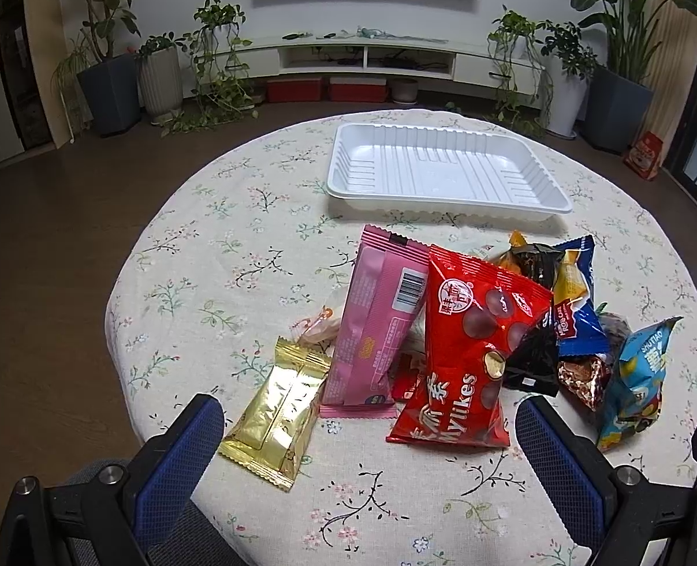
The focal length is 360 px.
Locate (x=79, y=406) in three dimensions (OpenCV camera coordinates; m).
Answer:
(-0.743, 0.325, 0.729)

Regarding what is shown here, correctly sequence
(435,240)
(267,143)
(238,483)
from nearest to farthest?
1. (238,483)
2. (435,240)
3. (267,143)

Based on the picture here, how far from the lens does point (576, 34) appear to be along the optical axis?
4.517ft

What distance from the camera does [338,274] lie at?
30.8cm

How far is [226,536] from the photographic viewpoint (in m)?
0.16

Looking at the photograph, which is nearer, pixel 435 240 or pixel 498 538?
pixel 498 538

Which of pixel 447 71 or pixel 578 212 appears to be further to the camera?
pixel 447 71

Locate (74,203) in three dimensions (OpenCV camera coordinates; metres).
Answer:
(-1.373, -0.408, 1.362)

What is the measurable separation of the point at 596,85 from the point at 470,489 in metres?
2.33

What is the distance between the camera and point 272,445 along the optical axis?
190mm

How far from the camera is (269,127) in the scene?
1698 mm

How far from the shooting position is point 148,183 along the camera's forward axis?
1392 millimetres

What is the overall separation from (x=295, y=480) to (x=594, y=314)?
0.815ft

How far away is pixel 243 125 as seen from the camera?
173.6 centimetres

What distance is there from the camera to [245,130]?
169.3 cm

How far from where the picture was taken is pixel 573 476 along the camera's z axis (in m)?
0.06

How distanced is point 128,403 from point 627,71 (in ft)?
8.10

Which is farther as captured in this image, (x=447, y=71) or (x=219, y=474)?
(x=447, y=71)

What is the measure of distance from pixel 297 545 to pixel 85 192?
1921mm

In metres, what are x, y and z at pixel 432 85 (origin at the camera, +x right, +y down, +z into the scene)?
(0.493, -1.212, 1.899)

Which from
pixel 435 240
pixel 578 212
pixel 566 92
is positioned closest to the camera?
pixel 435 240

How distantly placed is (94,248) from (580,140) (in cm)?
262.8
